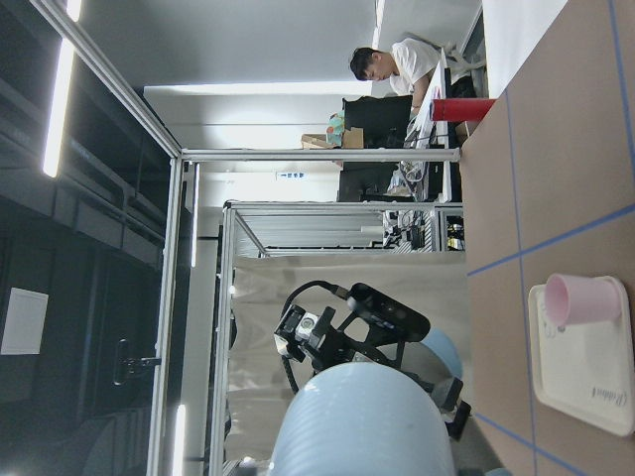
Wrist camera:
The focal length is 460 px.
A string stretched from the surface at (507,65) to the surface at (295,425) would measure 145 cm.
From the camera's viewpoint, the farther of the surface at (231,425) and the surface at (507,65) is the surface at (231,425).
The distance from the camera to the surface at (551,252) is 87 cm.
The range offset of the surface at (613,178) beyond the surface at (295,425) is 52 cm.
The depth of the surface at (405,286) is 196 cm.
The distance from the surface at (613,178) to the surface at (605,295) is 17 cm.
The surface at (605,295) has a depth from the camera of 64 cm.
